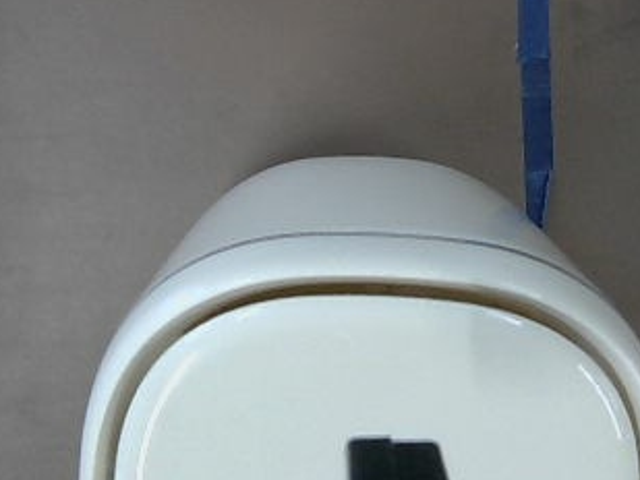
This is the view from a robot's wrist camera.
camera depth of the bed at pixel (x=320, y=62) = not in frame
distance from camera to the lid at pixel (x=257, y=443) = 0.21 meters
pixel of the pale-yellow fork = not found
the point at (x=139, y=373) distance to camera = 0.21 meters
